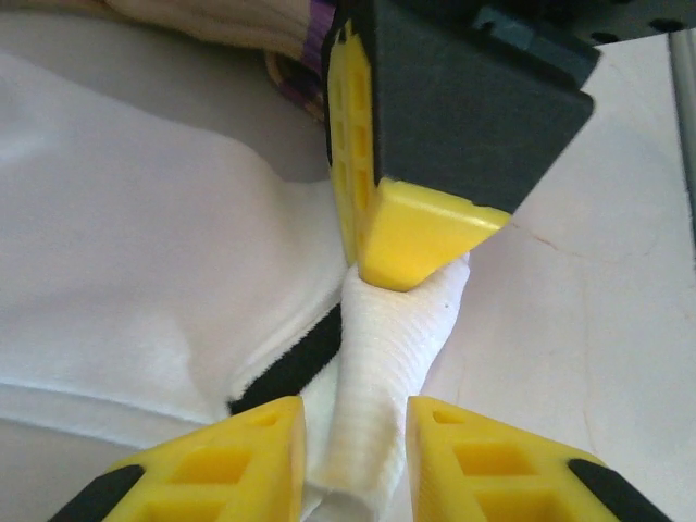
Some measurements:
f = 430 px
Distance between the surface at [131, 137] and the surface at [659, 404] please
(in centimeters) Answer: About 24.5 centimeters
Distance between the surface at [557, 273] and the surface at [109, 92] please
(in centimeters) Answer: About 19.6 centimeters
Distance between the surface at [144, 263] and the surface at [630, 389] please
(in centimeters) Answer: About 20.5 centimeters
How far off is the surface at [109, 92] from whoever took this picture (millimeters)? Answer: About 136 millimeters
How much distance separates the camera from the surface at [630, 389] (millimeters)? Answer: About 190 millimeters
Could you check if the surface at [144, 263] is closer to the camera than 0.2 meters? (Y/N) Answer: Y
